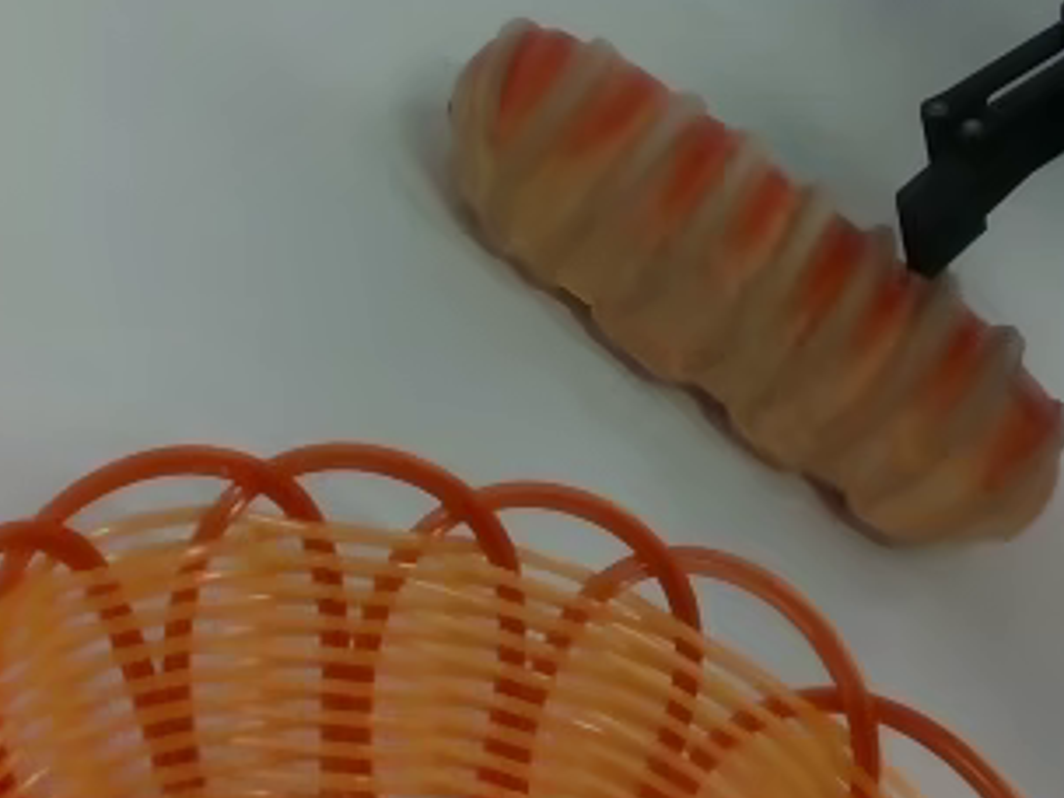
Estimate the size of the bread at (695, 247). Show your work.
Physical span ≈ 13.6 cm
Edge pixels: (464, 76), (1040, 504)
Span in the image = √((1040 − 464)² + (504 − 76)²) = 718 px
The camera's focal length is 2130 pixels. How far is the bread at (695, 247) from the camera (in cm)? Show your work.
Depth = focal length × physical span / span in the image = 2130 × 13.6 / 718 = 40.3 cm
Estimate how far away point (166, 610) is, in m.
0.270
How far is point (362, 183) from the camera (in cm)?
41.4
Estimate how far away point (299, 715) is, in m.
0.277
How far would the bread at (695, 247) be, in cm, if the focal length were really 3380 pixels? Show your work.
Depth = focal length × physical span / span in the image = 3380 × 13.6 / 718 = 64.0 cm
